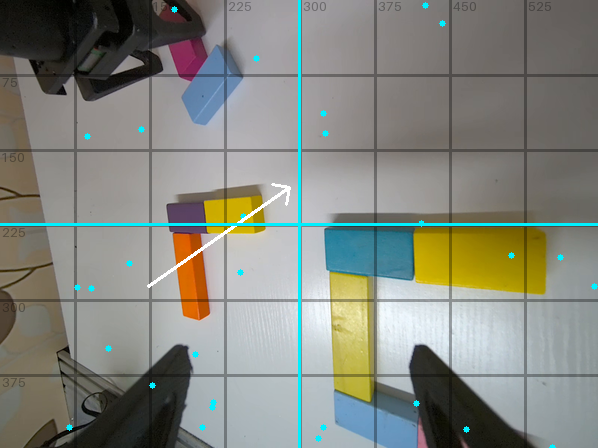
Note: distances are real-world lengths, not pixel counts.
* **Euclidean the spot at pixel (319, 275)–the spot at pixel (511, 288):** 11.7 centimetres
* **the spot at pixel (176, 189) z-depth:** 26.8 centimetres
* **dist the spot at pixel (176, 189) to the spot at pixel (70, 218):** 29.5 centimetres
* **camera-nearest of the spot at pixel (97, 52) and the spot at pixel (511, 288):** the spot at pixel (511, 288)
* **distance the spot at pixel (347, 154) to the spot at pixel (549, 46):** 11.0 centimetres
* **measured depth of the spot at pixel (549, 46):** 12.4 centimetres
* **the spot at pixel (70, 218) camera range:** 41.8 centimetres
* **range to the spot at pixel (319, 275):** 20.1 centimetres
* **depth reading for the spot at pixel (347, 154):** 17.7 centimetres
